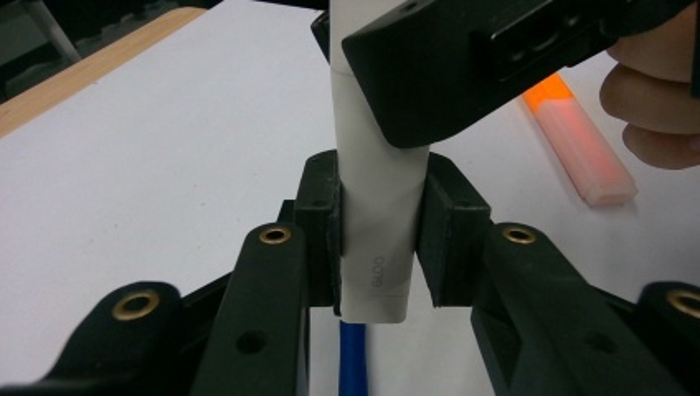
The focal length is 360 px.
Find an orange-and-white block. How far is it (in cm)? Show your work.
Position in the image: (578, 141)
Edges: (559, 158), (598, 131)
Apparent size = sqrt((598 - 559)^2 + (158 - 131)^2) = 47 px
Real size: about 2.7 cm
Depth = focal length * real size / apparent size = 360 * 2.7 / 47 = 20.7 cm
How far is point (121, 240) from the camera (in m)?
0.208
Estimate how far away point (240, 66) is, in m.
0.328
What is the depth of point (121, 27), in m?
1.939
